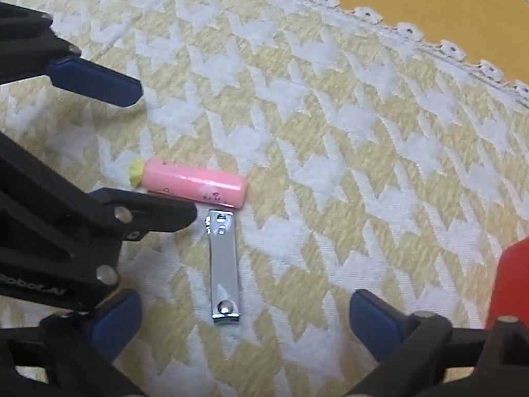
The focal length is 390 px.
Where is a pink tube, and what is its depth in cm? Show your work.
Pixel: (202, 185)
Edge pixels: (130, 170), (245, 193)
Apparent size = √((245 - 130)² + (193 - 170)²) = 117 px
Physical size ≈ 6.3 cm
Depth = focal length × physical size / apparent size = 390 × 6.3 / 117 = 21.0 cm
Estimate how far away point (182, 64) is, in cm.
23.9
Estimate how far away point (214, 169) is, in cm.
19.8
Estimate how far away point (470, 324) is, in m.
0.176
